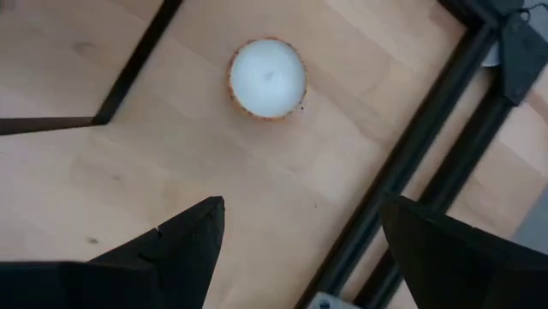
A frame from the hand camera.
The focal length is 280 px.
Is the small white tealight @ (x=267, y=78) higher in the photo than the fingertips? Yep.
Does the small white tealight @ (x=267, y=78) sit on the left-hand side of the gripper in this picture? yep
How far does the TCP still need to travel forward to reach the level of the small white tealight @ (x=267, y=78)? About 11.7 cm along the axis.
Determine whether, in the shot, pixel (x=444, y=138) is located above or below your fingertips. In the shot, pixel (x=444, y=138) is above the fingertips.
